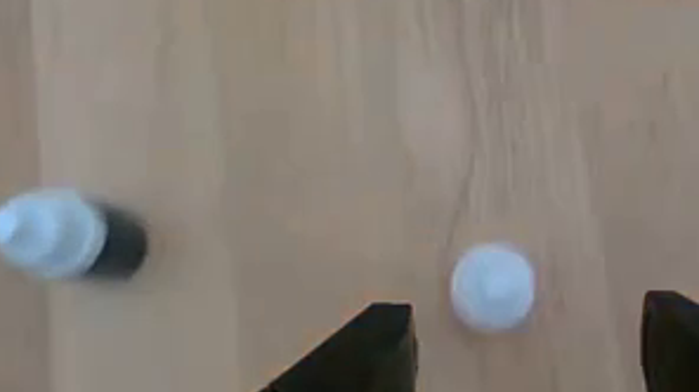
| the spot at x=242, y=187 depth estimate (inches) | 7.9 |
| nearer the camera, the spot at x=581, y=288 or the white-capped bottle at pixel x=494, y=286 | white-capped bottle at pixel x=494, y=286 |
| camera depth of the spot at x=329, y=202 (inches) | 7.7 |
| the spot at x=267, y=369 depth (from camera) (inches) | 7.5 |
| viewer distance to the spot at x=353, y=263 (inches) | 7.6 |
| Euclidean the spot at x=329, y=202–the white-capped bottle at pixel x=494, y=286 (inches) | 2.1 |
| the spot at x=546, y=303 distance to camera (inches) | 7.2 |
